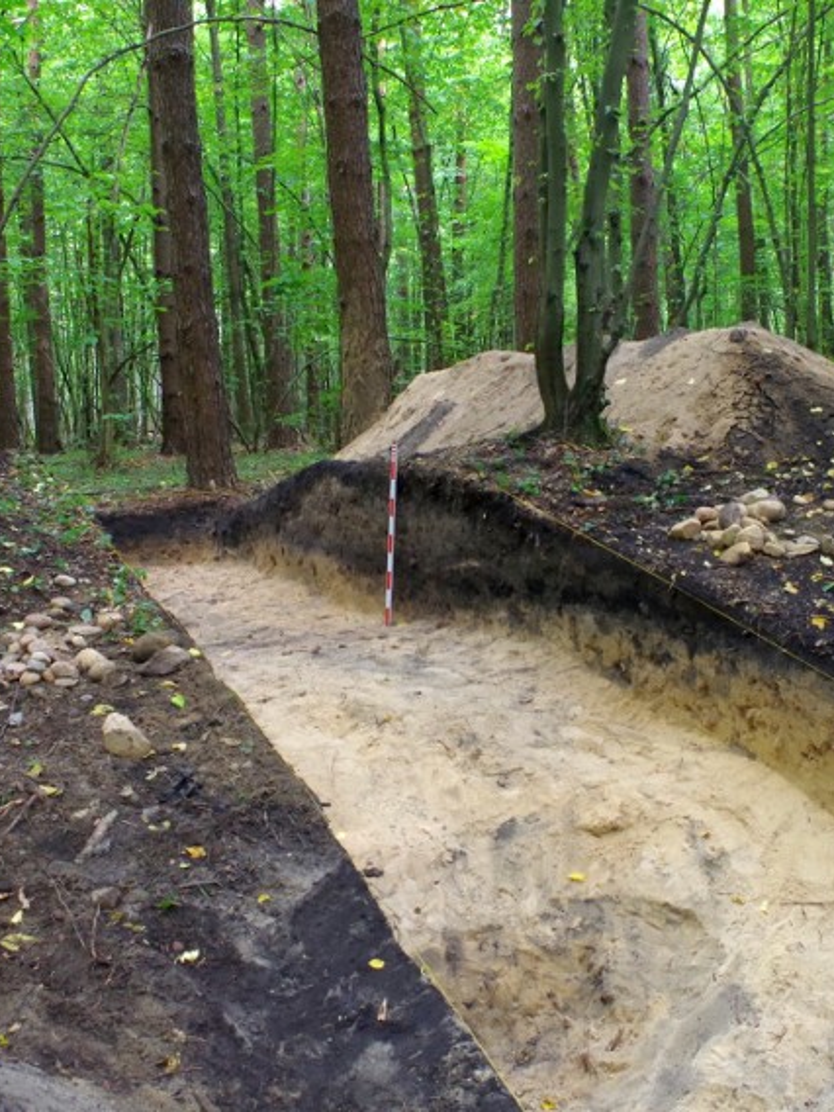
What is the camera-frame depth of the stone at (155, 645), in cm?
480.9
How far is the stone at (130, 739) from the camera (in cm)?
389.6
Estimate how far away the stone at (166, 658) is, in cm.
470.7
